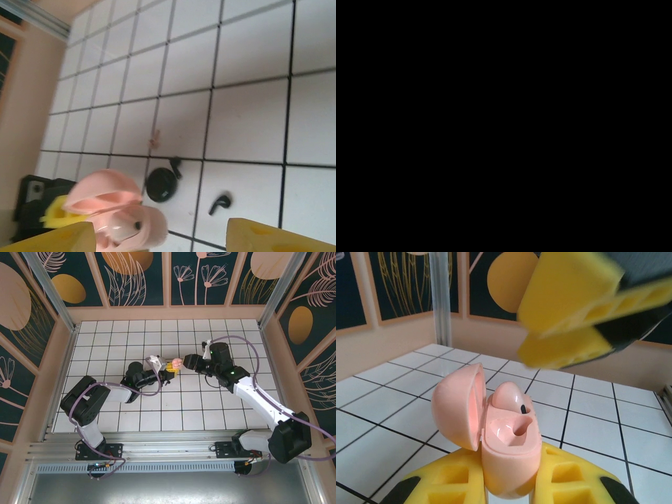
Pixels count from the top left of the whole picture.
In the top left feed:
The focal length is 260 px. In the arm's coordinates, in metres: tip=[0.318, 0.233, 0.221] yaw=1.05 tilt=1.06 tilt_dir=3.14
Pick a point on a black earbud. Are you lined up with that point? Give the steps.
Black earbud: at (220, 203)
Spot straight below the gripper: (308, 239)
Error right in the picture ≈ -0.082 m
Error up in the picture ≈ 0.042 m
Picture right, in the arm's axes = (cos(yaw), sin(yaw)) = (cos(1.05), sin(1.05)) = (0.498, 0.867)
Picture up, in the arm's axes = (-sin(yaw), cos(yaw)) = (-0.867, 0.498)
Move = error right · picture right + error up · picture up = -0.082 · (0.498, 0.867) + 0.042 · (-0.867, 0.498) = (-0.077, -0.050) m
Target = tip + move = (0.318, 0.233) + (-0.077, -0.050) = (0.241, 0.183) m
Distance to move = √((-0.077)² + (-0.050)²) = 0.092 m
Lined up (within 0.02 m)? 0.092 ≥ 0.02, so no
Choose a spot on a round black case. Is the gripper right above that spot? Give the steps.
Round black case: at (162, 185)
Spot straight below the gripper: (308, 239)
Error right in the picture ≈ -0.160 m
Error up in the picture ≈ 0.073 m
Picture right, in the arm's axes = (cos(yaw), sin(yaw)) = (cos(1.05), sin(1.05)) = (0.498, 0.867)
Picture up, in the arm's axes = (-sin(yaw), cos(yaw)) = (-0.867, 0.498)
Move = error right · picture right + error up · picture up = -0.160 · (0.498, 0.867) + 0.073 · (-0.867, 0.498) = (-0.143, -0.102) m
Target = tip + move = (0.318, 0.233) + (-0.143, -0.102) = (0.175, 0.131) m
Distance to move = √((-0.143)² + (-0.102)²) = 0.176 m
Lined up (within 0.02 m)? 0.176 ≥ 0.02, so no
